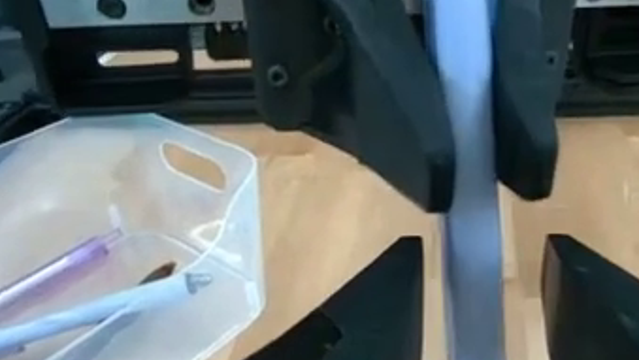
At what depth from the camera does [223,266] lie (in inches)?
11.41

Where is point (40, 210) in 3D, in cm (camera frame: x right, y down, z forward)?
(-16.5, 1.8, 40.3)

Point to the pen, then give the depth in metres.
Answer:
(460, 189), 0.098 metres

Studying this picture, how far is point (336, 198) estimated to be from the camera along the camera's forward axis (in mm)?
408

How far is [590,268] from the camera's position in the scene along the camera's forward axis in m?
0.08

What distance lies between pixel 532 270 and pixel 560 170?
0.353 ft

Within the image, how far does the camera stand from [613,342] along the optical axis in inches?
2.71

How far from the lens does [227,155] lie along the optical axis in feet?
1.03

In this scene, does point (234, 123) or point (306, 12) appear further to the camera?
point (234, 123)

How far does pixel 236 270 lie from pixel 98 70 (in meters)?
0.14

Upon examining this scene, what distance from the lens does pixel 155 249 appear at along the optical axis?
38.2 centimetres

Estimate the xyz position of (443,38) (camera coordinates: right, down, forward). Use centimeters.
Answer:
(2.0, -2.3, 9.5)

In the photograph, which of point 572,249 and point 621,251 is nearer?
point 572,249

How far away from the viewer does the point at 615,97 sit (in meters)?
0.45

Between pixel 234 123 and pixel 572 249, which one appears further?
pixel 234 123

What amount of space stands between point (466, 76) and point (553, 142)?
0.057ft

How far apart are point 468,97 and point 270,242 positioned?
29.1 centimetres

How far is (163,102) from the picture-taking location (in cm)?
17.9
